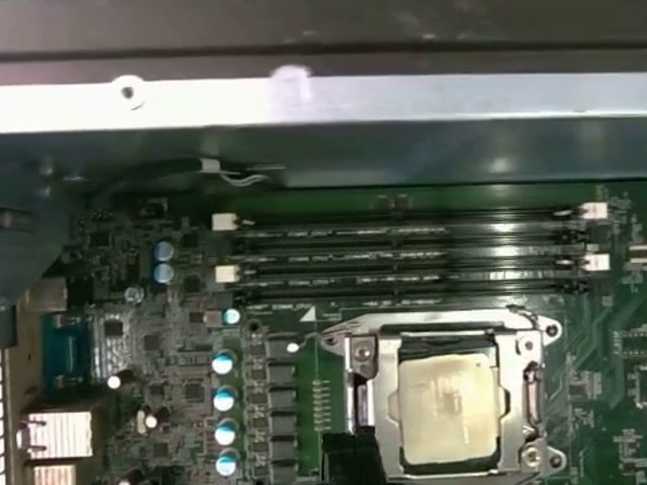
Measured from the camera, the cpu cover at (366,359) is 21.7 cm away.
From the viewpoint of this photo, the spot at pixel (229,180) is 20.2 cm away.
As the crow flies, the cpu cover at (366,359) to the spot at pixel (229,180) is 9.0 cm.
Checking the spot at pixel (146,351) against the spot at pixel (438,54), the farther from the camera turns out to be the spot at pixel (146,351).
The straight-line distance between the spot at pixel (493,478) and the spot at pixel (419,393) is 4.9 cm.
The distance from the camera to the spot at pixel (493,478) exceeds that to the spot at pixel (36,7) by 14.7 cm.
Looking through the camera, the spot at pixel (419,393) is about 21.5 cm away.
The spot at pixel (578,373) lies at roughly 22.7 cm from the camera.
